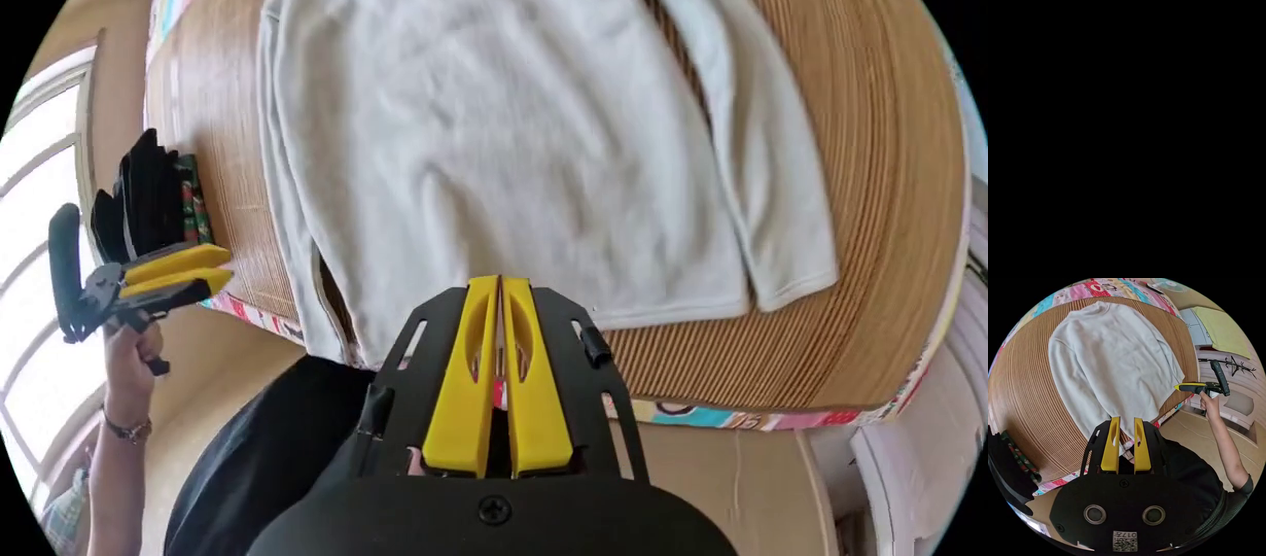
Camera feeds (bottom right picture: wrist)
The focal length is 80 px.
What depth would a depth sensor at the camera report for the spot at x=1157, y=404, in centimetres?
29.5 centimetres
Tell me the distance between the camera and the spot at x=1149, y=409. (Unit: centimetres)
28.1 centimetres
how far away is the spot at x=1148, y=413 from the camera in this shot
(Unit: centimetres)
28.4 centimetres
